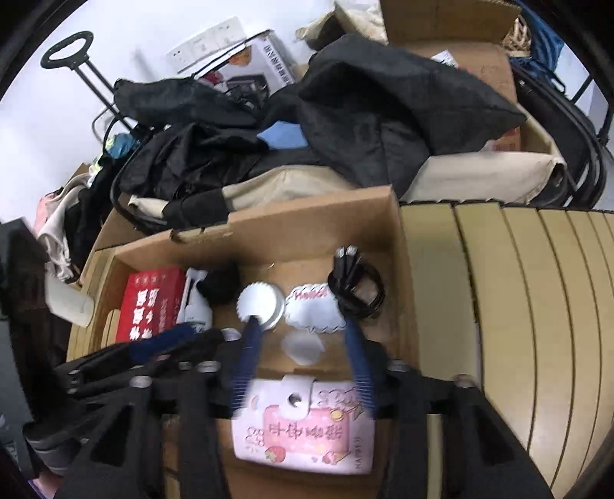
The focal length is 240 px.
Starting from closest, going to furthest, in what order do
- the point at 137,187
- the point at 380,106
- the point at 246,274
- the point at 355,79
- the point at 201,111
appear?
the point at 355,79 < the point at 380,106 < the point at 246,274 < the point at 137,187 < the point at 201,111

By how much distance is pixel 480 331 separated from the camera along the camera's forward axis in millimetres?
136

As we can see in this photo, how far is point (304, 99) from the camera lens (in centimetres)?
18.0

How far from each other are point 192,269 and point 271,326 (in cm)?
9.3

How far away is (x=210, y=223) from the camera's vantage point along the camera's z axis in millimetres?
312

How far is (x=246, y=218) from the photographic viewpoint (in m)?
0.163

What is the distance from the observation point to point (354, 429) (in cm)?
11.8

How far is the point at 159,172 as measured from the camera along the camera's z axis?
0.354 m

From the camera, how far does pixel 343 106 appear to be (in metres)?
0.173

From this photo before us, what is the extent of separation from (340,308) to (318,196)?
3.23 inches

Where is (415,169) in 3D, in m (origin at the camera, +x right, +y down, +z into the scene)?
(0.100, -0.081, 0.182)

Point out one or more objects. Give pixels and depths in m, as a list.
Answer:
- cardboard box [315, 214]: 0.154 m
- pink wallet [307, 433]: 0.125 m

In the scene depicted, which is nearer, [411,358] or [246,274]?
[411,358]

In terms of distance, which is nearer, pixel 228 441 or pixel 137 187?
pixel 228 441

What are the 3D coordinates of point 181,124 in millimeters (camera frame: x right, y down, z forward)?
(-237, -265, 361)

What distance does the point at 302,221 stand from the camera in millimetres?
161

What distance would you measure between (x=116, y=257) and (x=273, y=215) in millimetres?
216

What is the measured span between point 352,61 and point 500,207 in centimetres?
19.2
